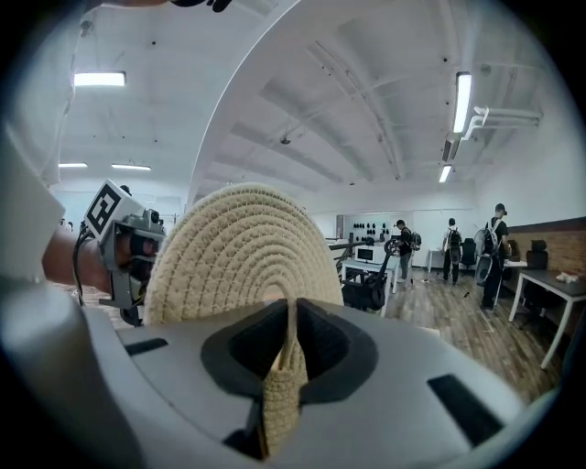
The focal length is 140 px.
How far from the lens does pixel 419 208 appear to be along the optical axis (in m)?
3.99

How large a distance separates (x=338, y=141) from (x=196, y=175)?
3406 mm

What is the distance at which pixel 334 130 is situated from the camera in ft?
9.09

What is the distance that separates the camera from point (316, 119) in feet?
8.08

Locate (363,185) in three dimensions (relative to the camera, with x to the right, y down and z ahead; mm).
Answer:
(3061, -1971, 5448)

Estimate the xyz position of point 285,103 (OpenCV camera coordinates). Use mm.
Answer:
(-134, -2360, 2025)

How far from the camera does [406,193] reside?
434.6 cm

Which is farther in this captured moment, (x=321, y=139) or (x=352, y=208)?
(x=352, y=208)

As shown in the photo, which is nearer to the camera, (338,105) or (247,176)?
(338,105)

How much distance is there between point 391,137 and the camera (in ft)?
7.97

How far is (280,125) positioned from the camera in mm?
2670

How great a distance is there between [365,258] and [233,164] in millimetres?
4518

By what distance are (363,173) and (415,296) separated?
429.3cm

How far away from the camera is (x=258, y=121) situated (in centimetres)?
252.7

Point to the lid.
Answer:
(243, 253)

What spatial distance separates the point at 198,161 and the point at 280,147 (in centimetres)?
267.3

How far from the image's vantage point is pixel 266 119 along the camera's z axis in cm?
248.9

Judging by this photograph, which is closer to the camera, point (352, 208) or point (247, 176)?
point (247, 176)
